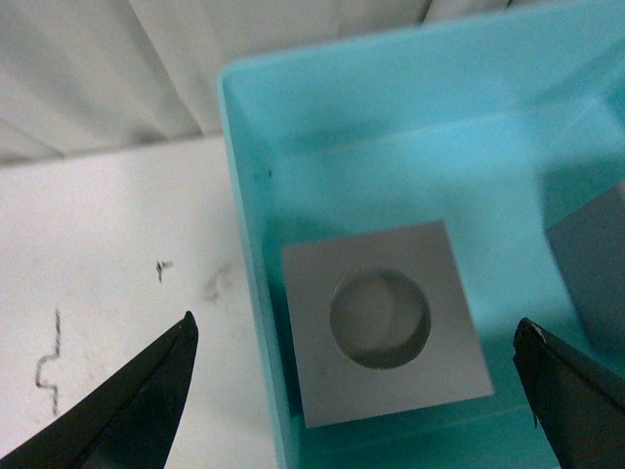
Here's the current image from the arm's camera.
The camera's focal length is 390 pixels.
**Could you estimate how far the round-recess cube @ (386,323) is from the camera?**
About 20.3 centimeters.

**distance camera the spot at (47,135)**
About 29.3 centimeters.

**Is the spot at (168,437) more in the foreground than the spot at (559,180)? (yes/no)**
Yes.

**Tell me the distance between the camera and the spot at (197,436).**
About 25.6 centimeters.

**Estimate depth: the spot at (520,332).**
About 9.9 centimeters.

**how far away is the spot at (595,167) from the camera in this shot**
About 30.9 centimeters.

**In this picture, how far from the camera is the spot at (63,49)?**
About 21.7 centimeters.

